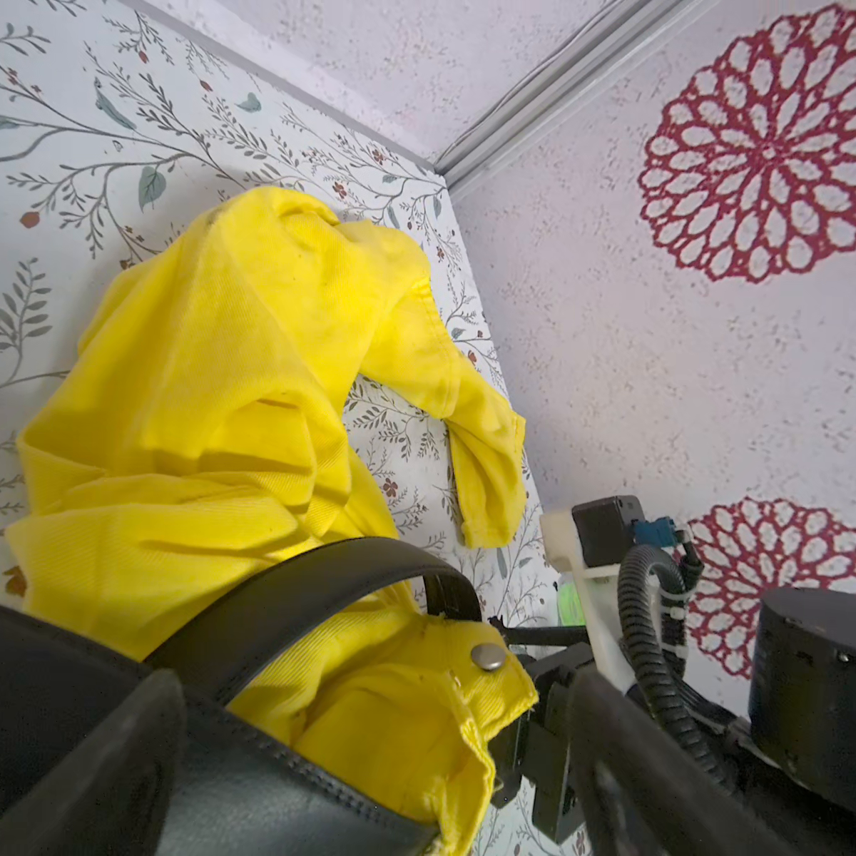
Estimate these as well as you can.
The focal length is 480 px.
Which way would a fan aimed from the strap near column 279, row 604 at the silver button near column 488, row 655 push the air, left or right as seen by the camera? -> Right.
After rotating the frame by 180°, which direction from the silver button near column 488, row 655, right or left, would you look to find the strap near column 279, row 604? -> Right.
